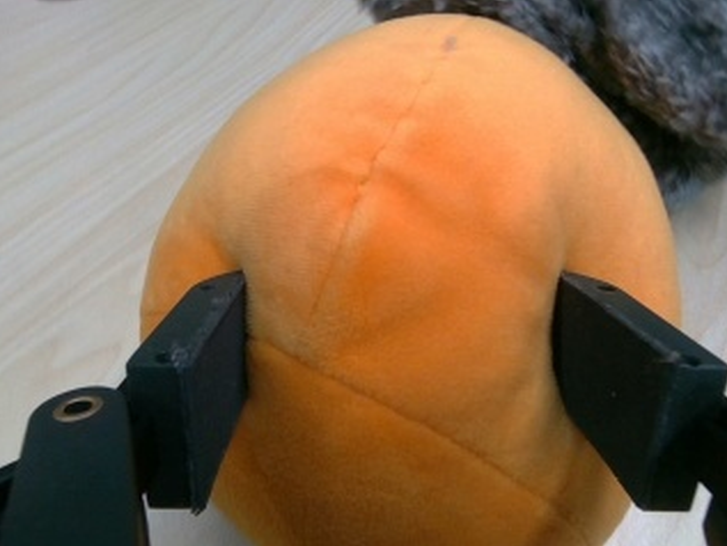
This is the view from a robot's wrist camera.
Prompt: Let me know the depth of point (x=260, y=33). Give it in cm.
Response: about 31.5 cm

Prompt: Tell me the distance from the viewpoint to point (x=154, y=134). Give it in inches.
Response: about 9.8 in

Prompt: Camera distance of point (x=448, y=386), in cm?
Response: about 7.8 cm

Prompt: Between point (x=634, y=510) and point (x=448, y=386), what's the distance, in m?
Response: about 0.089 m

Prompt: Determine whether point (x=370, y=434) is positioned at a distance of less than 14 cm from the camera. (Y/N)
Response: Y

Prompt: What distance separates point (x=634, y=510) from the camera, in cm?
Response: about 13.0 cm

